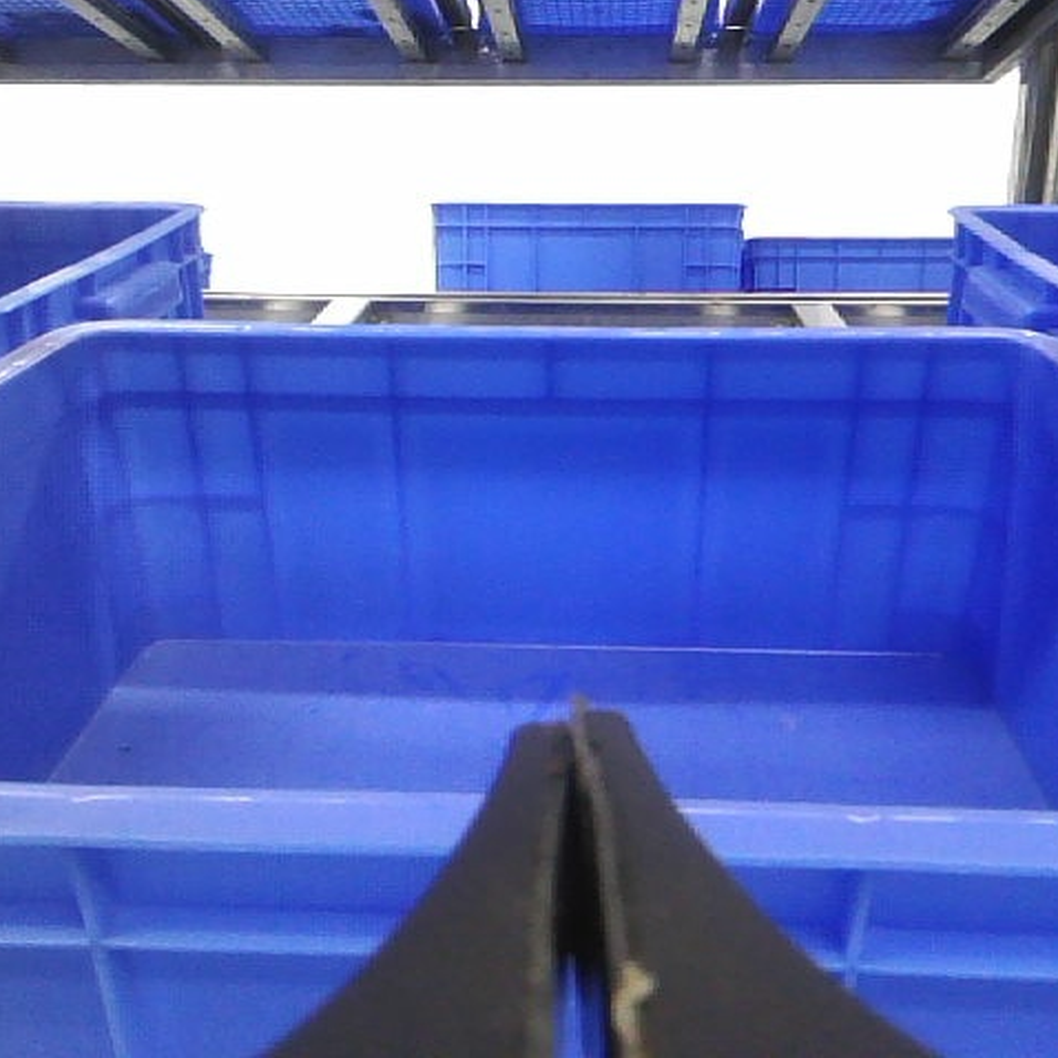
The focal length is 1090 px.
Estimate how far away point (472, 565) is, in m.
0.52
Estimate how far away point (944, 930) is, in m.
0.20
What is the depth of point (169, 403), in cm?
49.1
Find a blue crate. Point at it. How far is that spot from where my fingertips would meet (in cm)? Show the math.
Where the fingertips would meet: pixel (578, 800), depth ≈ 11.7 cm
Blue crate: pixel (492, 249), depth ≈ 151.6 cm
Ahead = object depth − fingertip depth = 151.6 − 11.7 = 139.9 cm
Right of the fingertips ≈ -8.4 cm
Down from the fingertips ≈ -38.3 cm
Straight-line distance = √(ahead² + right² + down²) = √(139.9² + (-8.4)² + (-38.3)²) = 145.3 cm
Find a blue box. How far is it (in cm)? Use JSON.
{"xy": [775, 262], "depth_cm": 184.4}
